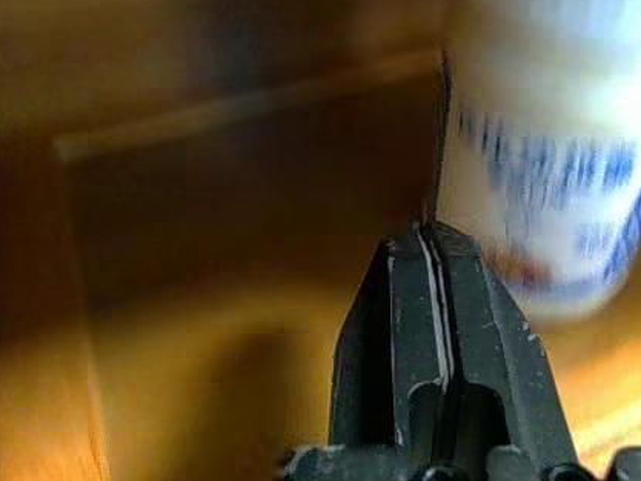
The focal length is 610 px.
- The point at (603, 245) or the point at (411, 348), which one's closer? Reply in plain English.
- The point at (411, 348) is closer.
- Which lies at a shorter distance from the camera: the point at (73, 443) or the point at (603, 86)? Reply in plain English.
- Going with the point at (603, 86).
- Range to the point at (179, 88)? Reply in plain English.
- Around 218 mm.
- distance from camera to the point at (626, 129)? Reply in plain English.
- The point at (626, 129) sits about 106 mm away.
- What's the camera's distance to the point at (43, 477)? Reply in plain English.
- 136 mm from the camera.
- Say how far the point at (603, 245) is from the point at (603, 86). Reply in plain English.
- 45 mm or so.
